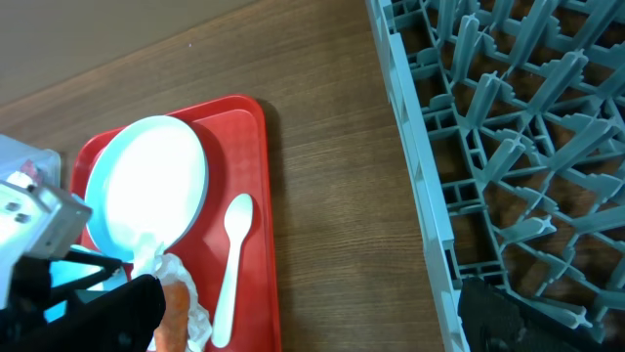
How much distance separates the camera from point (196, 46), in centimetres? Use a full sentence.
The distance from the camera to point (196, 46) is 45.3 centimetres.

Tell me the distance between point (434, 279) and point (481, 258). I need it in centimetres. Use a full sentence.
The vector from point (434, 279) to point (481, 258) has a length of 5.4 centimetres.

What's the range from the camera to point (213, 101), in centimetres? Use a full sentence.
From the viewpoint of this photo, point (213, 101) is 39.2 centimetres away.

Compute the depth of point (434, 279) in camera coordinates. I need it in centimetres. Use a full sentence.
Measured from the camera, point (434, 279) is 24.7 centimetres away.

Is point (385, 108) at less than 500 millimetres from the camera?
yep

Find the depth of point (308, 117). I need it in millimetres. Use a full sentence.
The distance from the camera to point (308, 117) is 363 millimetres.

